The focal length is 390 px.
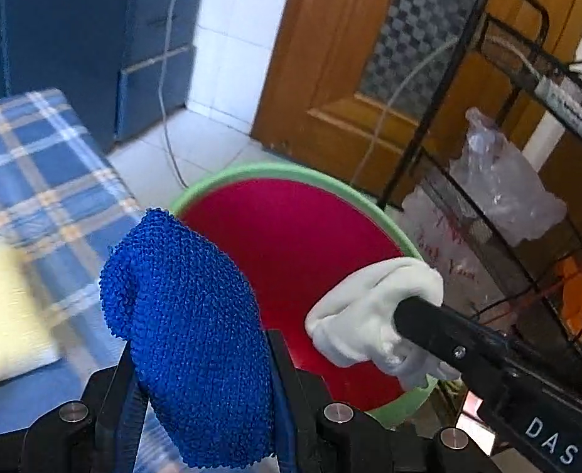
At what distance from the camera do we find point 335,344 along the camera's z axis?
0.584 ft

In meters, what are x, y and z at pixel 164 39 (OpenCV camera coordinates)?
(-0.363, -0.612, 1.037)

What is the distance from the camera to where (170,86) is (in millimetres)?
1207

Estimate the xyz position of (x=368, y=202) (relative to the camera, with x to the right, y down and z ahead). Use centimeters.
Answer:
(7.5, -3.2, 36.7)

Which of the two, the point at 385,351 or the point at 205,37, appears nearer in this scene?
the point at 385,351

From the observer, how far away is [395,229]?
14.06 inches

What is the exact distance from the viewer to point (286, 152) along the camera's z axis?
4.351 ft

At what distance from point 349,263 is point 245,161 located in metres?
0.941

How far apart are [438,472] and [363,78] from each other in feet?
3.852

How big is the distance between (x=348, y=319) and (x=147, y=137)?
1.211 meters

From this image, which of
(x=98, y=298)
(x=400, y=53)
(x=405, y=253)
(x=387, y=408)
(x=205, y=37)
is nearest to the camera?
(x=98, y=298)

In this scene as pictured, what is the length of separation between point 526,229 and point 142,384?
502mm

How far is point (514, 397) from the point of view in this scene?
0.324ft

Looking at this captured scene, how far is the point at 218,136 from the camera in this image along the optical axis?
4.374ft

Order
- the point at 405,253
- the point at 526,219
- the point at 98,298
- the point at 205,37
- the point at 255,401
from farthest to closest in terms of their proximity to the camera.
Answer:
the point at 205,37, the point at 526,219, the point at 405,253, the point at 98,298, the point at 255,401

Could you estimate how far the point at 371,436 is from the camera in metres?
0.073

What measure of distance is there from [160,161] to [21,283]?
105.7 cm

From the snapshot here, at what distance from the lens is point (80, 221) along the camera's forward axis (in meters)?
0.223

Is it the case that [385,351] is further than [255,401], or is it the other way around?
[385,351]

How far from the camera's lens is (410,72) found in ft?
3.443

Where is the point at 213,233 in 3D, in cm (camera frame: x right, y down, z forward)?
(-7.0, -0.3, 34.9)

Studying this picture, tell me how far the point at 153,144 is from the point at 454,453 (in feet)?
4.184

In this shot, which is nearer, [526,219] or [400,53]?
[526,219]
